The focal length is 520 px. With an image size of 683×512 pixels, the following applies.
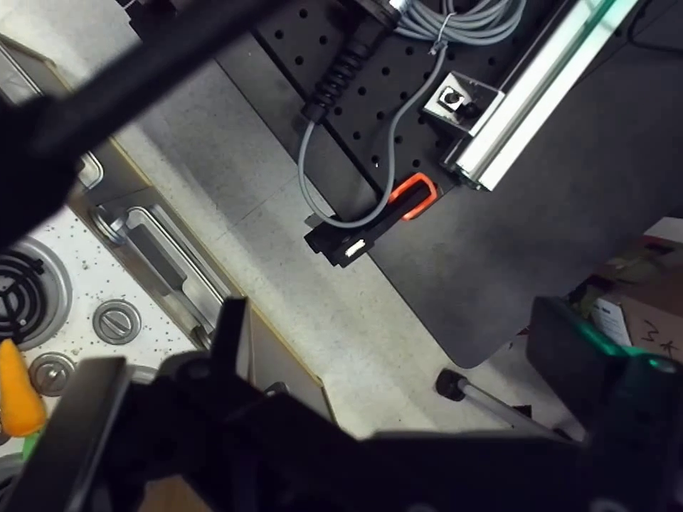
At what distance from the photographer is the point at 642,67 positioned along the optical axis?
0.482 metres

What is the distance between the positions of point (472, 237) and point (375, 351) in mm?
805

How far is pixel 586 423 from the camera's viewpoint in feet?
0.451

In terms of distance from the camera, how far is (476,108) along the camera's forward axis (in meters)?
0.444

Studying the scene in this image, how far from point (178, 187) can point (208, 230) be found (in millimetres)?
113

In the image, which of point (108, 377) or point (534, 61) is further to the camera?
point (534, 61)

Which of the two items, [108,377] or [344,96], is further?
[344,96]

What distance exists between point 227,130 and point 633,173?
0.821m

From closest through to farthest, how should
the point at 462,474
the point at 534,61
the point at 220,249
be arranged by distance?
the point at 462,474, the point at 534,61, the point at 220,249

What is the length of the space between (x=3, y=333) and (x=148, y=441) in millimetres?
543

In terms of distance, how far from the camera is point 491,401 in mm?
1285

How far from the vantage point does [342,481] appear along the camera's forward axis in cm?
7.4

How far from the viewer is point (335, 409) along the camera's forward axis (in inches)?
50.52

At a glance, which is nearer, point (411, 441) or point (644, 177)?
point (411, 441)

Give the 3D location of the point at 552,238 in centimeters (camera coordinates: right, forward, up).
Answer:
(19.6, 50.3, 1.6)

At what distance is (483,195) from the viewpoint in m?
0.486

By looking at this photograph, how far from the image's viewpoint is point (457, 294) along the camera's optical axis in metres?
0.502

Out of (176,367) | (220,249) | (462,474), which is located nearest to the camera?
(462,474)

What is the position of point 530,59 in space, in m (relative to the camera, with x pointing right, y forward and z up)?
(0.154, 0.439, 0.161)

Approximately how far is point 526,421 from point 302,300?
610mm

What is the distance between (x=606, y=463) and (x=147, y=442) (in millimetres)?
84

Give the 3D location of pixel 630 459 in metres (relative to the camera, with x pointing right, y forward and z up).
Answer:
(0.044, 0.083, -0.031)

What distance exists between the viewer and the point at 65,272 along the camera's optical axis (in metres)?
0.545
